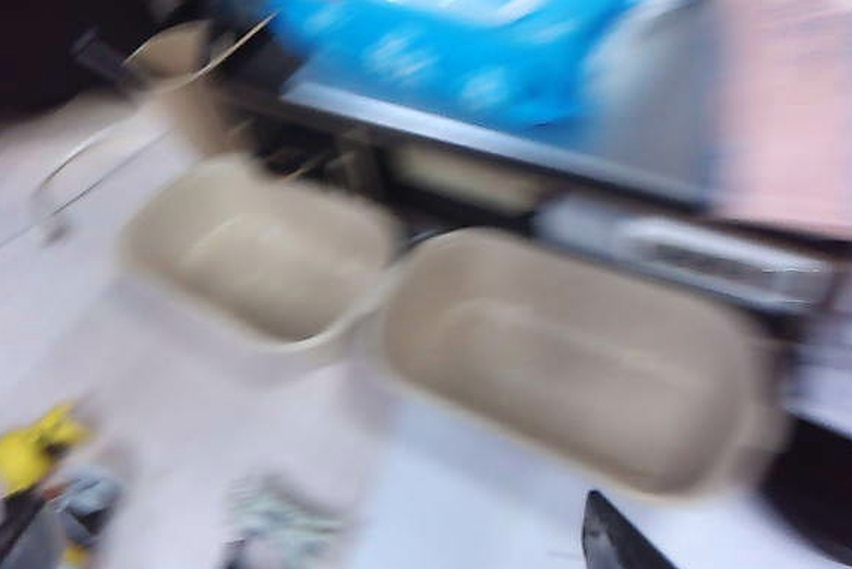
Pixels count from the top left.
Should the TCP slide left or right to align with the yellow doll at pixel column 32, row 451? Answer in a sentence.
The lateral correction needed for the yellow doll at pixel column 32, row 451 is to the left.
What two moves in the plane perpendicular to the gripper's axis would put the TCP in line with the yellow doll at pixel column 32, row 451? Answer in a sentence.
The sideways and vertical offset from the gripper's axis to the yellow doll at pixel column 32, row 451 is 18.9 cm to the left and 21.5 cm down.
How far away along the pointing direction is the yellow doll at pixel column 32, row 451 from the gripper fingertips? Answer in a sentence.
Counting only the direction the gripper points, the yellow doll at pixel column 32, row 451 is ahead of the jaw tips by 19.2 cm.
